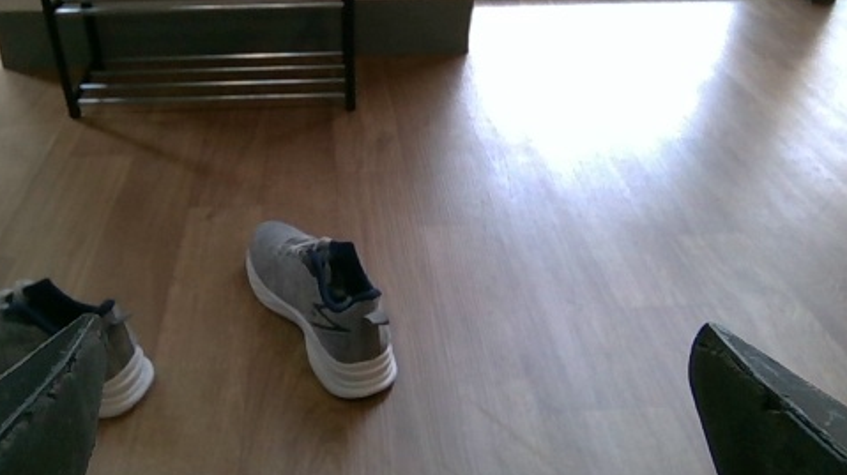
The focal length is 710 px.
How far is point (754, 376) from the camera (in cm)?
8.6
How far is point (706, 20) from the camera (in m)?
1.57
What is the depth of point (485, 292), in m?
0.84
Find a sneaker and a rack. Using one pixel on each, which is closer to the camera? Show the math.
Sneaker: at (312, 279), depth ~ 70.1 cm
Rack: at (315, 73), depth ~ 133.5 cm
Compare the depths: 70.1 < 133.5
Closer: sneaker
